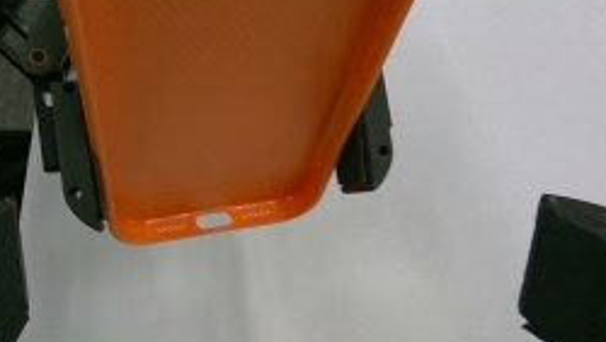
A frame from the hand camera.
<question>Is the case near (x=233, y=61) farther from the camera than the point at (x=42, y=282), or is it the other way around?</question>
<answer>The point at (x=42, y=282)</answer>
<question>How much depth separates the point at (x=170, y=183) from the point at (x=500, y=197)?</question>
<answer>158 millimetres</answer>
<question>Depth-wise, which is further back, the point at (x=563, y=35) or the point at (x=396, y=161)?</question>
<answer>The point at (x=563, y=35)</answer>
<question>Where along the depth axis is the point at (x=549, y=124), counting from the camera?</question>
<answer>359 millimetres</answer>
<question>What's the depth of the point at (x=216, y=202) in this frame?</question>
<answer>174 millimetres</answer>
